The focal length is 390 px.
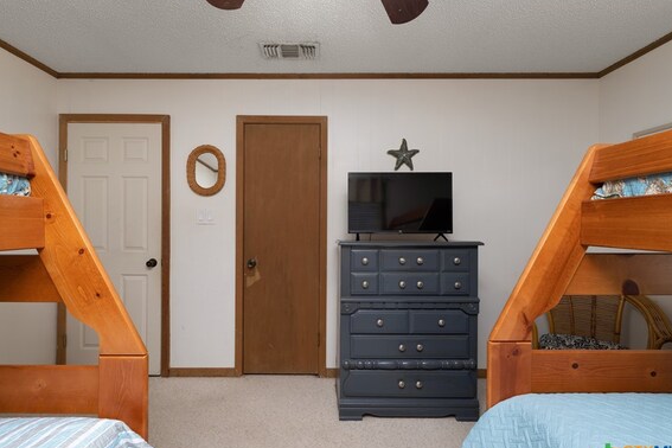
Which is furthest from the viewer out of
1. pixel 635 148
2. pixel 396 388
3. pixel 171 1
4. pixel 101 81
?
pixel 101 81

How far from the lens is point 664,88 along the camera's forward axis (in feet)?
8.74

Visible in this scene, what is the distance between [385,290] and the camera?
2636 mm

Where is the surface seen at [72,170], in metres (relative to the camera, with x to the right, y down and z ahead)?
(-2.18, -0.45, 3.16)

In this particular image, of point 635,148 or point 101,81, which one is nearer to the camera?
point 635,148

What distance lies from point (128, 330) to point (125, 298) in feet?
7.19

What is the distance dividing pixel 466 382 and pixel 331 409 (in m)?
0.93

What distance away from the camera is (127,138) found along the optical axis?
125 inches

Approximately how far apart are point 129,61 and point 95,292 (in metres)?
2.37

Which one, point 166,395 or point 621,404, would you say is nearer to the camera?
point 621,404

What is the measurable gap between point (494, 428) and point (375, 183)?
73.1 inches

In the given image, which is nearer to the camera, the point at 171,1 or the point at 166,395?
the point at 171,1

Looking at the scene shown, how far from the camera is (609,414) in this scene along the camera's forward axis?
1.26m

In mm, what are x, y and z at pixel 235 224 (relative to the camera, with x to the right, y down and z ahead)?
(-836, 4, 3206)

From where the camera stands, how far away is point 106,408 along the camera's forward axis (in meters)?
1.25

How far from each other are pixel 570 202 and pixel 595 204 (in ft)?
0.24

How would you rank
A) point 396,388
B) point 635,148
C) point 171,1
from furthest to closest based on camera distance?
point 396,388, point 171,1, point 635,148

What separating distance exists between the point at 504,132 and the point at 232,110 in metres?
2.25

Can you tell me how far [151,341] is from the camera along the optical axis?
3165 millimetres

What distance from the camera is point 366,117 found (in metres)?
3.24

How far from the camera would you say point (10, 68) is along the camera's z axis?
105 inches

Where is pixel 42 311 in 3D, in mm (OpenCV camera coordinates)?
(-2298, 680, 2975)

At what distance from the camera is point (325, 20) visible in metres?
2.36
